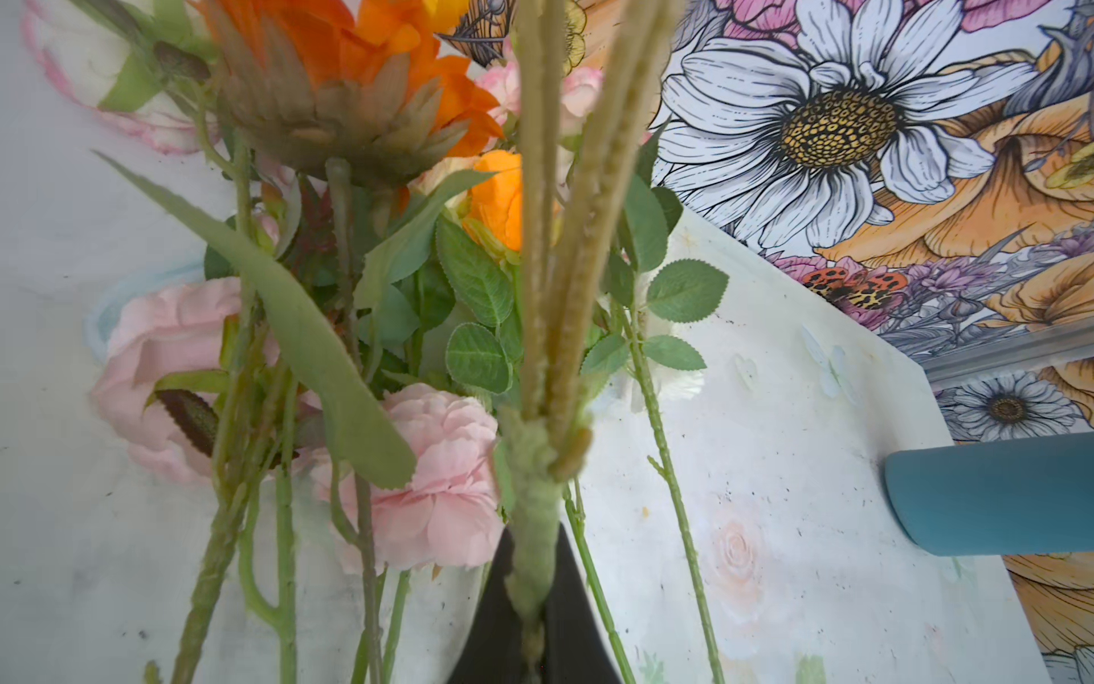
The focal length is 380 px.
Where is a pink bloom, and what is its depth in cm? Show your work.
Location: (97, 51)
Endpoints: (88, 107), (130, 49)
Span in the image = sqrt((130 - 88)**2 + (107 - 49)**2) = 72 px
Real span ~ 2.8 cm
Distance from the camera = focal length * real span / span in the image = 380 * 2.8 / 72 = 14.8 cm
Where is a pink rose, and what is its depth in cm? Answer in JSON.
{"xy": [435, 521], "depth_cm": 13.2}
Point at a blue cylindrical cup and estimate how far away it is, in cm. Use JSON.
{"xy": [989, 497], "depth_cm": 35.5}
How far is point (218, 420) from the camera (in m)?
0.121
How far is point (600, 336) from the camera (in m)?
0.221
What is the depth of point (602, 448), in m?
0.247
